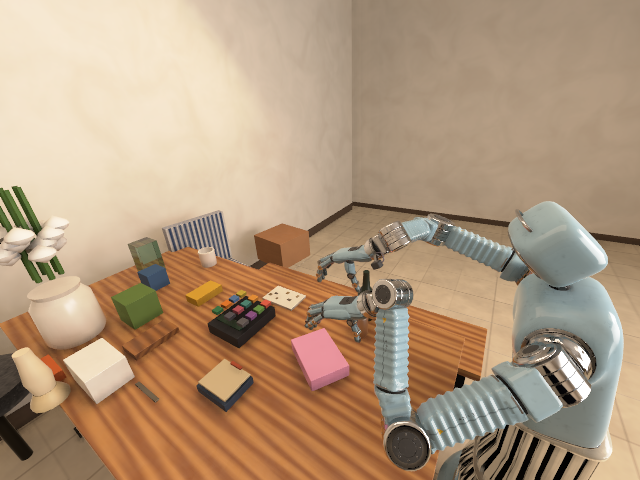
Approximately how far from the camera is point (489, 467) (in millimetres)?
839

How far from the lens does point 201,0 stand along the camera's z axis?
2061 millimetres

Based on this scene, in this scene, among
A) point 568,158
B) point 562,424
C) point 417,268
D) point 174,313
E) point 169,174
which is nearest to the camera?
point 562,424

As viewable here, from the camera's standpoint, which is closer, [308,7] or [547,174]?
[308,7]

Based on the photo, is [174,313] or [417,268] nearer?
[174,313]

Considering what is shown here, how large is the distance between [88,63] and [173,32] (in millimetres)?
632

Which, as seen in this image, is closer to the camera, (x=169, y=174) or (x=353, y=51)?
(x=169, y=174)

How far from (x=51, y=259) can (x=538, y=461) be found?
5.678 feet

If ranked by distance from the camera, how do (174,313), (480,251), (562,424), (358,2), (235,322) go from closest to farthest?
1. (562,424)
2. (480,251)
3. (235,322)
4. (174,313)
5. (358,2)

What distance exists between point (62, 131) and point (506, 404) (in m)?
2.256

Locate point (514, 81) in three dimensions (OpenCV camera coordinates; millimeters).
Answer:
(2271, -1851, 3265)

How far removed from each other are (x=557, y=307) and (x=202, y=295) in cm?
133.1

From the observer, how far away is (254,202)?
9.496ft

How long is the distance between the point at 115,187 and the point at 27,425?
150.1 cm

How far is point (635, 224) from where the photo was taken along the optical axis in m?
3.173

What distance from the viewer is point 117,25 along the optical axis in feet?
5.493

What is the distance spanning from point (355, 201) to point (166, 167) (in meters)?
3.439

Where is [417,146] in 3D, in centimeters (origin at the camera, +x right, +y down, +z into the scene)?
(143.2, -137.3, 410.4)

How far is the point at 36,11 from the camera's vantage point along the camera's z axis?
139.4cm

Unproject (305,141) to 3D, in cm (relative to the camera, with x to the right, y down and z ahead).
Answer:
(-17.8, -120.7, 342.4)

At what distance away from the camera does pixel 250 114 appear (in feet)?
8.654

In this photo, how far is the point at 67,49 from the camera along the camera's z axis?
1513mm

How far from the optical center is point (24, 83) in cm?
140.5
